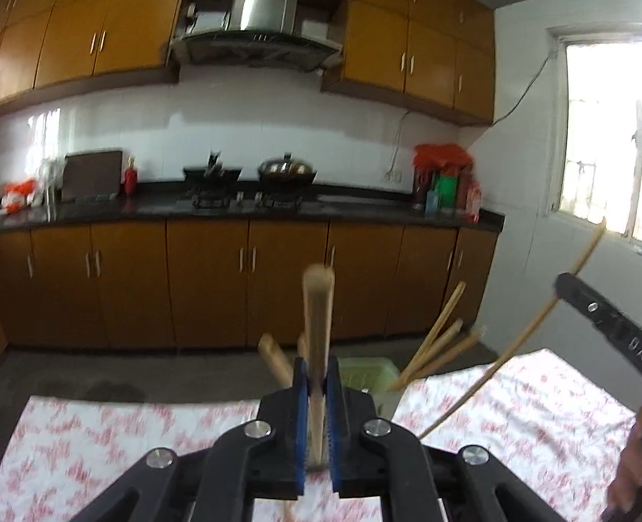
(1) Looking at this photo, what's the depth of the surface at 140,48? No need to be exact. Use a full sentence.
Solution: The surface at 140,48 is at a depth of 4 feet.
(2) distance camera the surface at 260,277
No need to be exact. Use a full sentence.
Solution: The camera sees the surface at 260,277 at a depth of 5 feet.
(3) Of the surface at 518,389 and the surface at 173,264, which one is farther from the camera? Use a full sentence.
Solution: Depth comparison of the surface at 173,264 and the surface at 518,389: the farther is the surface at 173,264.
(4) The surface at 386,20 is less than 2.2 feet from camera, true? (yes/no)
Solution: No
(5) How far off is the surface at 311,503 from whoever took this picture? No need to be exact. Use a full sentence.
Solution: The surface at 311,503 appears at a camera distance of 1 foot.
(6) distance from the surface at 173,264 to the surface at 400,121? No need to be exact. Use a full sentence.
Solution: A straight line from the surface at 173,264 to the surface at 400,121 would be 5 feet long.
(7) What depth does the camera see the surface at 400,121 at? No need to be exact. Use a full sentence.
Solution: Relative to the camera, the surface at 400,121 sits at a depth of 6 feet.
